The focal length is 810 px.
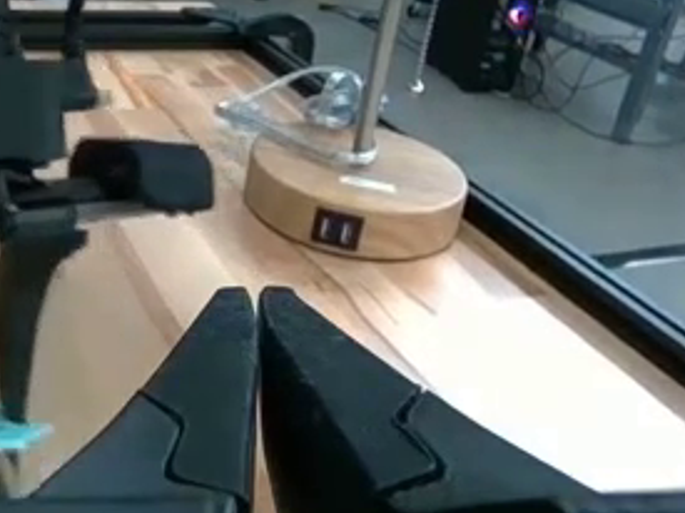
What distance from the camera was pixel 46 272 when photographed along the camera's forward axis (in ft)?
0.91

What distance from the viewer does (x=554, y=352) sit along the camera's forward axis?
0.44 m

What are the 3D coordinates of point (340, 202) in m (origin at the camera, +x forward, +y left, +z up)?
(0.470, 0.003, 0.031)

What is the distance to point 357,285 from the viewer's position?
1.496 ft

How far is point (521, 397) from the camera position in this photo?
0.40 metres

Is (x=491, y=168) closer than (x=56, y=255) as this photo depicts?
No

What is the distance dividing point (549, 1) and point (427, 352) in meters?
3.60

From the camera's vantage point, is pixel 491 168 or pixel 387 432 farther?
pixel 491 168

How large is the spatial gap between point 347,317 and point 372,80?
6.19 inches

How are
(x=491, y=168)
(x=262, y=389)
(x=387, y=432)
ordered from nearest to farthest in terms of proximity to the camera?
(x=387, y=432)
(x=262, y=389)
(x=491, y=168)

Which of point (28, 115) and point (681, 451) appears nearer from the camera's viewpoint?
point (28, 115)

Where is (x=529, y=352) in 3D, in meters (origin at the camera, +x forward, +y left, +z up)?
(0.432, -0.090, -0.047)

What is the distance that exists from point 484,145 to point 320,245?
2684mm

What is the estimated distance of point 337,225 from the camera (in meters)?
0.47

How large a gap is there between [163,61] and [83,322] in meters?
0.41

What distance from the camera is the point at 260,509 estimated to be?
303 millimetres

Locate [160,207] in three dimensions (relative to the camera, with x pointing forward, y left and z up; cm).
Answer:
(29.5, 6.8, 1.8)

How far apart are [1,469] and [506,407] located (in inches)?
8.74

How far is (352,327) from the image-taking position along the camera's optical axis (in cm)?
41.9

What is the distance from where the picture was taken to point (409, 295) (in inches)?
17.98

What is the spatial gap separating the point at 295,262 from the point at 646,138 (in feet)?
10.78

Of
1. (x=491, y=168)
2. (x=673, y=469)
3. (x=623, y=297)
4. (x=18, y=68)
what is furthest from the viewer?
(x=491, y=168)

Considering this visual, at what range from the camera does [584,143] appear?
3292 millimetres
